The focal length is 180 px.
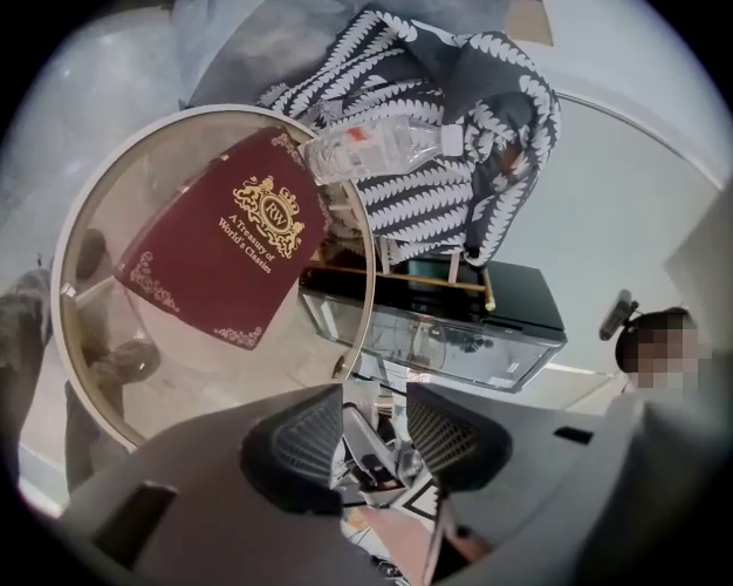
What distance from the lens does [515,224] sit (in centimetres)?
64.8

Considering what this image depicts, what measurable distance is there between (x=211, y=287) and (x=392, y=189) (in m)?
0.428

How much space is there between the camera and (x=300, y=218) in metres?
0.214

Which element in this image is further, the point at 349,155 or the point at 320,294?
the point at 320,294

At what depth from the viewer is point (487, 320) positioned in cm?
45.0

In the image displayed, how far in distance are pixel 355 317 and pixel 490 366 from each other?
54.3 centimetres

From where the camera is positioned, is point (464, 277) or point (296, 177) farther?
point (464, 277)

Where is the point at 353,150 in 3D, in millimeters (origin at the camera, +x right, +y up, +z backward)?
(-16, 157, -165)

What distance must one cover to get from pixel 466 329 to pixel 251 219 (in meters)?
0.561

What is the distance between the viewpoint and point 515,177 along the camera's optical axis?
25.9 cm

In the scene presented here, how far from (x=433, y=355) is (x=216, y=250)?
2.311ft

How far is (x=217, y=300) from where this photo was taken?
142 mm

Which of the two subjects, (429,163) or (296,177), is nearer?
(296,177)

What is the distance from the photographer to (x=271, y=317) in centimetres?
20.1

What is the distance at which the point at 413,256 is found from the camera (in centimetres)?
50.2

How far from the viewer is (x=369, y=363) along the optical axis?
1.816 meters

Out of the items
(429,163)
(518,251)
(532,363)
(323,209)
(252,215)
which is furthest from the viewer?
(518,251)

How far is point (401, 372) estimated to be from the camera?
193.0cm

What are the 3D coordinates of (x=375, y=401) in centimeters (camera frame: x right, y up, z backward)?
(1.0, -13.6, -19.9)

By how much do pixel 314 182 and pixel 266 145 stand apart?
3.18 inches

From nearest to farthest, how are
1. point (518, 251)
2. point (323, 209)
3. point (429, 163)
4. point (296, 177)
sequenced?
1. point (296, 177)
2. point (323, 209)
3. point (429, 163)
4. point (518, 251)

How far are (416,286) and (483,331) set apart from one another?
0.269 meters

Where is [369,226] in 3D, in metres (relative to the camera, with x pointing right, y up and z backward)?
(0.007, 0.178, -0.458)
